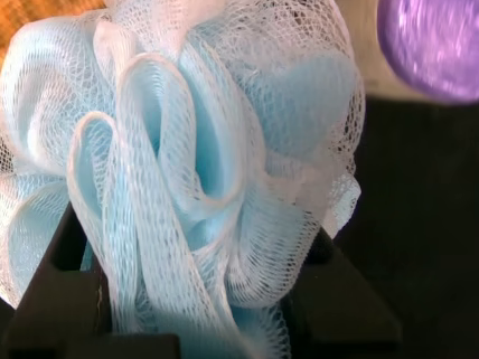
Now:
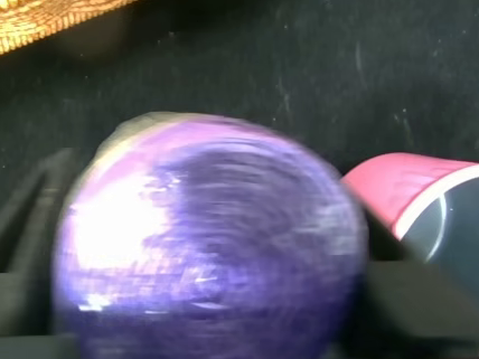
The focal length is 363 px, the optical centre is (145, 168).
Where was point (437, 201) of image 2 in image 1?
out of view
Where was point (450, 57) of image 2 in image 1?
out of view
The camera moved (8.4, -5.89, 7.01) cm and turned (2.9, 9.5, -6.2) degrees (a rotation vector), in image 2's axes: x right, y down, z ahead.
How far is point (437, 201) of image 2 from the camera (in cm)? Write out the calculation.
Same point in image 1: out of view, so can't triangulate
Depth ≈ 19.4 cm
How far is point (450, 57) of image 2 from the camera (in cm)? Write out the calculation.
Same point in image 1: out of view, so can't triangulate
Depth ≈ 18.1 cm
